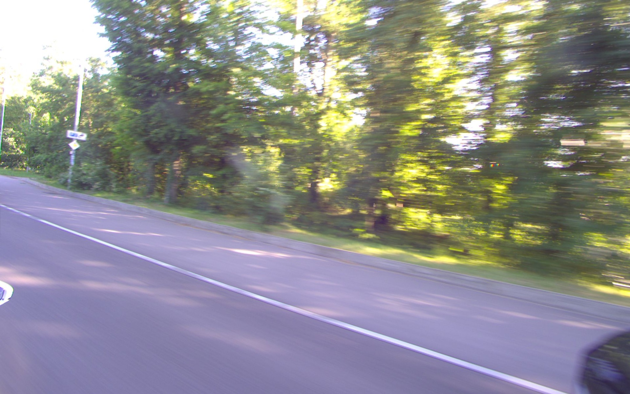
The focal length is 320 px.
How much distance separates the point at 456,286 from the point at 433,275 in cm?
60

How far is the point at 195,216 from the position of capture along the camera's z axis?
14.9 m

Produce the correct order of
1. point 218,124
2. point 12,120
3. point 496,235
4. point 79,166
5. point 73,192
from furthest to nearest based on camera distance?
point 12,120, point 79,166, point 73,192, point 218,124, point 496,235

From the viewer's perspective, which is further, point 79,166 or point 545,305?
point 79,166

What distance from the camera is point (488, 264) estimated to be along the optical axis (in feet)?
32.4

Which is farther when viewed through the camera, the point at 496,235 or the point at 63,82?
the point at 63,82

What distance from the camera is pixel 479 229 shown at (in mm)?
9399

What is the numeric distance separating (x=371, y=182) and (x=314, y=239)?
3.07 m

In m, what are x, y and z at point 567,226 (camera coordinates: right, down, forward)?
(6.29, 0.50, 8.11)

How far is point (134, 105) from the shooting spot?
16.8 metres

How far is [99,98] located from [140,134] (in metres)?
9.50

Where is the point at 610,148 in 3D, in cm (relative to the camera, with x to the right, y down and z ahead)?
(718, -135, 789)

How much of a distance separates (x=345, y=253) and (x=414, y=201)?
12873 mm

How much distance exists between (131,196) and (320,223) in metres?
11.4

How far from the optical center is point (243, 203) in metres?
14.9

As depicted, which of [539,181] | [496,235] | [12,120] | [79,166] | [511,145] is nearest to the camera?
[539,181]

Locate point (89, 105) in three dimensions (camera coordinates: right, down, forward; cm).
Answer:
(-1874, -797, 2677)

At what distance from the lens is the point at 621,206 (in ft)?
26.2

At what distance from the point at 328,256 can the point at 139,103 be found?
1383 centimetres

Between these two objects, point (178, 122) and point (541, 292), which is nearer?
point (541, 292)

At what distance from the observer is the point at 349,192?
44.4 ft

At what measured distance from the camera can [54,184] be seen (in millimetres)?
25199

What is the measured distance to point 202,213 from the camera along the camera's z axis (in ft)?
52.9
